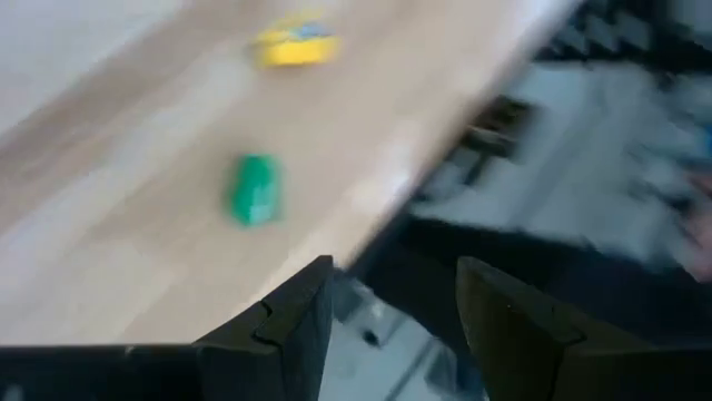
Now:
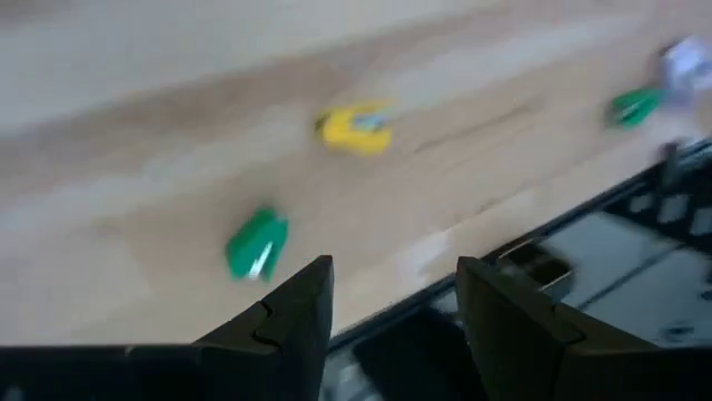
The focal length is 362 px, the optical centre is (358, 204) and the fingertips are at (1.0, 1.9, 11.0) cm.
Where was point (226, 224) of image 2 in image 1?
[217, 182]
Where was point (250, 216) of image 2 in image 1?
[238, 163]
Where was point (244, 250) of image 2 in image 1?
[243, 198]
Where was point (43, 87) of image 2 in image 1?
out of view
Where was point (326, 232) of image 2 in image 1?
[313, 154]
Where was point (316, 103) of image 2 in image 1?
[245, 31]
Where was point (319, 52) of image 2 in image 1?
out of view
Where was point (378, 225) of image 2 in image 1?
[353, 133]
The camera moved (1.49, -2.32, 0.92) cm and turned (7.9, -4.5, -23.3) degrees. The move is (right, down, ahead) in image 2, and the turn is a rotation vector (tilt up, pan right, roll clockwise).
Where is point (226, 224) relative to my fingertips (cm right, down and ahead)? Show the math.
Same point in image 1: (217, 182)
Lens distortion: small
Corrected for the turn = (217, 182) rotated by (-7.9, 4.5, 23.3) degrees = (259, 184)
Shift in y = 184 - 224 = -40 px
Pixels from centre = 184 - 204 = -20 px
Depth = (focal length * move down - pixels from centre * move ahead) / shift = (362 * (-2.32) - (-20) * 0.92) / (-40) = (-839.84 - (-18.4)) / (-40) = -821.44 / (-40) = 20.5 cm
Right of the camera = (x - centre x) * depth / focal length = (226 - 358) * 20.5 / 362 = -7.5 cm
Down from the camera = (y - centre y) * depth / focal length = (224 - 204) * 20.5 / 362 = 1.1 cm
Offset = (right, down, depth) - fingertips = (-7.5, 1.1, 20.5) - (1.0, 1.9, 11.0) = (-8.5, -0.8, 9.5) cm
If I closed now, would that point be between the fingertips? no
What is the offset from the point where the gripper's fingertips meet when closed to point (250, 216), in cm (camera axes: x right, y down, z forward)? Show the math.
Same point in image 1: (238, 163)
Lens distortion: small
Corrected for the turn = (238, 163) rotated by (-7.9, 4.5, 23.3) degrees = (285, 175)
Shift in y = 175 - 216 = -41 px
Pixels from centre = 175 - 204 = -29 px
Depth = (focal length * move down - pixels from centre * move ahead) / shift = (362 * (-2.32) - (-29) * 0.92) / (-41) = (-839.84 - (-26.68)) / (-41) = -813.16 / (-41) = 19.8 cm
Right of the camera = (x - centre x) * depth / focal length = (250 - 358) * 19.8 / 362 = -5.9 cm
Down from the camera = (y - centre y) * depth / focal length = (216 - 204) * 19.8 / 362 = 0.7 cm
Offset = (right, down, depth) - fingertips = (-5.9, 0.7, 19.8) - (1.0, 1.9, 11.0) = (-6.9, -1.2, 8.8) cm
If I closed now, would that point be between the fingertips? no
